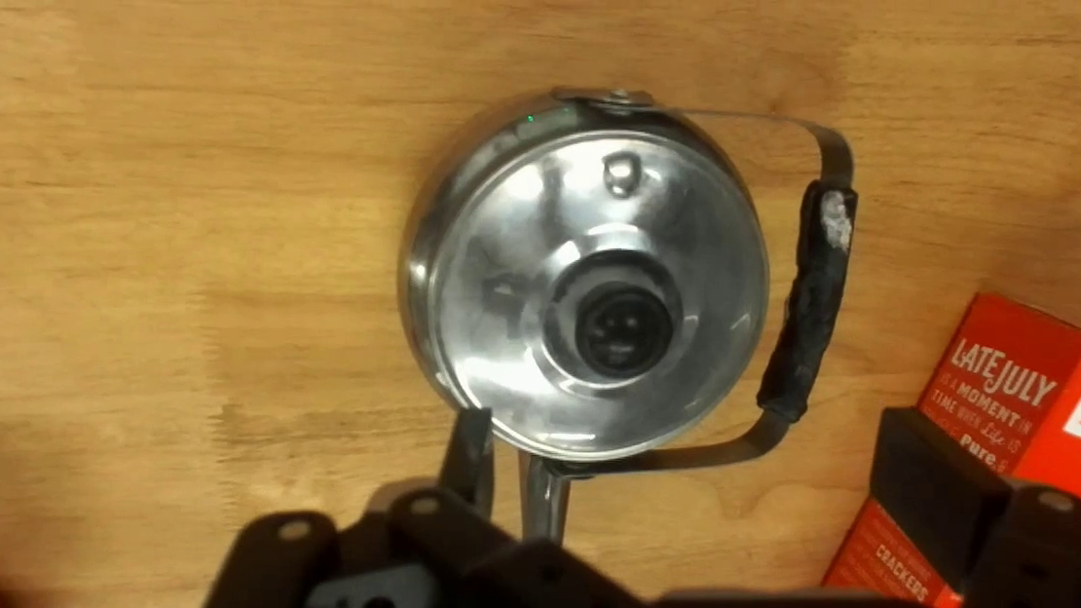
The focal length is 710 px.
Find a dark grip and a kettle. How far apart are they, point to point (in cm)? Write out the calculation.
Dark grip: pixel (829, 203), depth ≈ 20.6 cm
Kettle: pixel (582, 266), depth ≈ 19.0 cm
Offset across the image ≈ 7.4 cm
Depth offset = 20.6 − 19.0 = 1.6 cm
Distance = √(offset across the image² + depth offset²) = √(7.4² + 1.6²) = 7.6 cm
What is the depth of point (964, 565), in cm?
12.9
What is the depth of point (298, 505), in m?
0.29
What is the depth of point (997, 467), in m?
0.27
